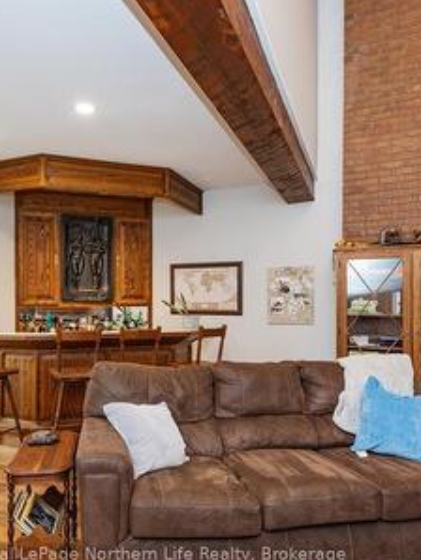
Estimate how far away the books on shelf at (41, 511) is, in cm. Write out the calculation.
Edge pixels: (14, 510), (63, 510)
Physical span ~ 23.0 cm
Span in the image = 63 - 14 = 49 px
Focal length ~ 460 px
Distance from the camera = focal length * physical span / span in the image = 460 * 23.0 / 49 = 215.9 cm
